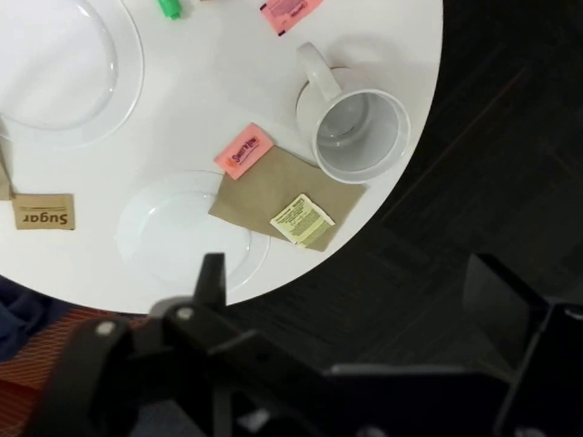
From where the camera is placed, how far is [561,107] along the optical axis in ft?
4.513

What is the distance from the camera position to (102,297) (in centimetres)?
56.5

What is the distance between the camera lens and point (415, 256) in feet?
5.134

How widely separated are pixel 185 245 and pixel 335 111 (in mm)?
239

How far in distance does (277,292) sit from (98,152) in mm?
1135

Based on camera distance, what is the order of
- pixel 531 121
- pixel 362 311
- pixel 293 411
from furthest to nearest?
pixel 362 311, pixel 531 121, pixel 293 411

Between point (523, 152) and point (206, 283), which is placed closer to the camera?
point (206, 283)

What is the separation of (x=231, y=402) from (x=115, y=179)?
441 mm

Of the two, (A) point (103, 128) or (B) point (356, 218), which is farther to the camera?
(B) point (356, 218)

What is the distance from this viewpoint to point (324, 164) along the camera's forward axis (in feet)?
1.353

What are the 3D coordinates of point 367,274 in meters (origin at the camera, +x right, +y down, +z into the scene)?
(0.262, 0.193, 1.570)

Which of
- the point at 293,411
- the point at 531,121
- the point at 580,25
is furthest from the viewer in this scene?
the point at 531,121

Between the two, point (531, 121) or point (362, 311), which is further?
point (362, 311)

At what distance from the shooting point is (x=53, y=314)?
0.831 m

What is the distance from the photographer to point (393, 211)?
4.785 feet

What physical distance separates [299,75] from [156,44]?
0.484 ft

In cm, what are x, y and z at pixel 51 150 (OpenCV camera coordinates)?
(-25.4, -7.2, 45.6)

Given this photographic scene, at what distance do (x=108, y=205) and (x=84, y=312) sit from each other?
448 millimetres

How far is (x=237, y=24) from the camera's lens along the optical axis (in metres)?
0.434

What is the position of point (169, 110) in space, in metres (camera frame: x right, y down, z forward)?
(-0.128, -0.114, 0.461)

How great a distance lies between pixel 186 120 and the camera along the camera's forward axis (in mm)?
470

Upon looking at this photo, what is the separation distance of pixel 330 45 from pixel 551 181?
131.1 cm

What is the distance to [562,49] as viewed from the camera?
128.9 cm
